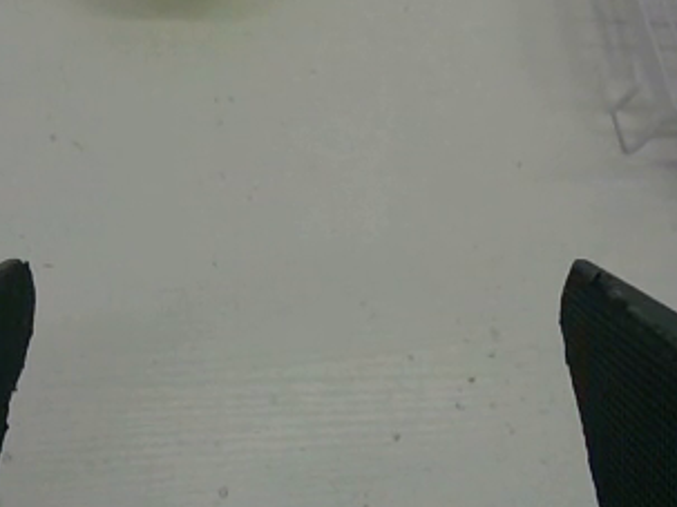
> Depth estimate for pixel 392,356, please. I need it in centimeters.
43.9
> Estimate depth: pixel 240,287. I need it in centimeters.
43.0
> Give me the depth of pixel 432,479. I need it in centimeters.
42.2
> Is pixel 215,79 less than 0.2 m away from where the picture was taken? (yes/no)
No.
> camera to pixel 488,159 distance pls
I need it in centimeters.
50.0
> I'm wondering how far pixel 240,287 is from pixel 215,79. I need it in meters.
0.119
